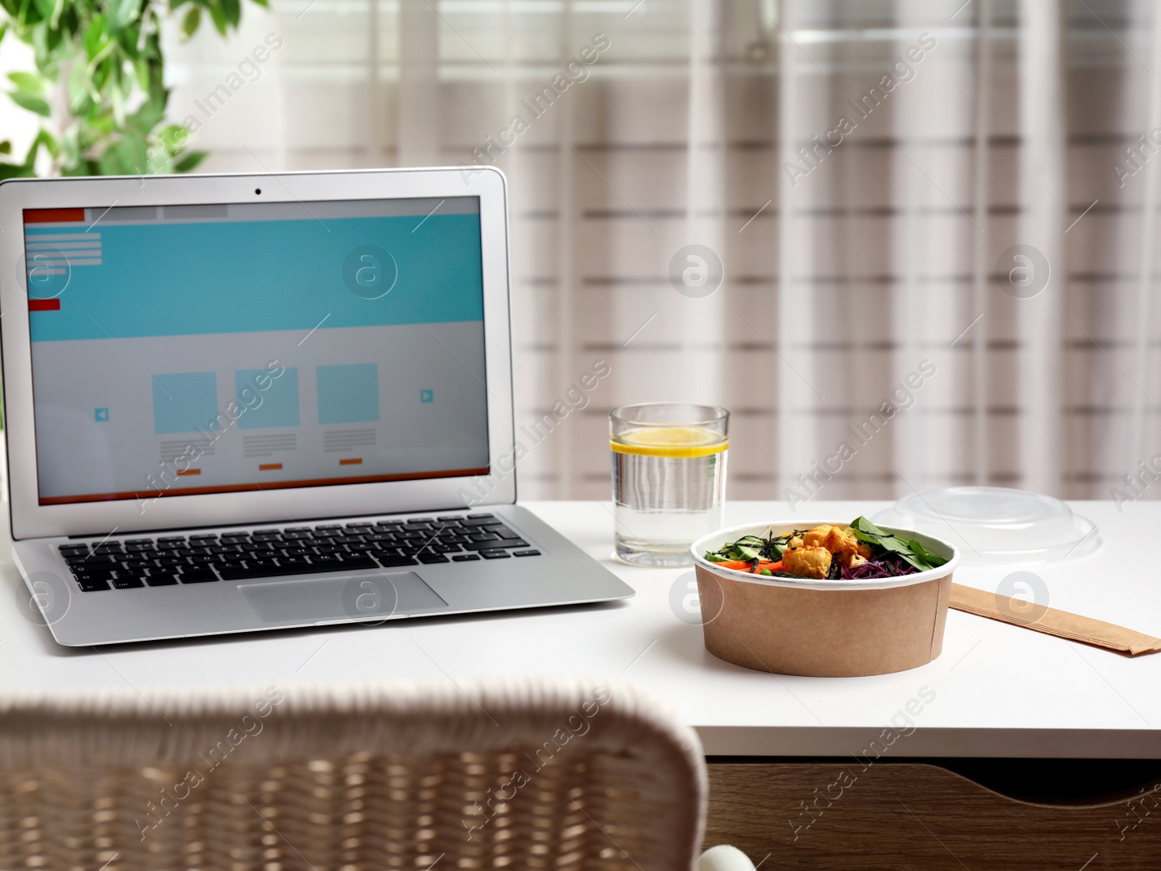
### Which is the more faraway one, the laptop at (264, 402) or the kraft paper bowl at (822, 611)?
the laptop

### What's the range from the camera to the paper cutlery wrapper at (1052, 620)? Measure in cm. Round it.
approximately 99 centimetres

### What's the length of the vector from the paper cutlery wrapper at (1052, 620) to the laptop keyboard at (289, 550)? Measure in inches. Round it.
approximately 18 inches

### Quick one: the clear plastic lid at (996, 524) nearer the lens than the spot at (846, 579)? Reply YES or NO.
NO

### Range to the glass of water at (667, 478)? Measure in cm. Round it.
approximately 111 centimetres

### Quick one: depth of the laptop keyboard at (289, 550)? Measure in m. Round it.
approximately 1.10 metres

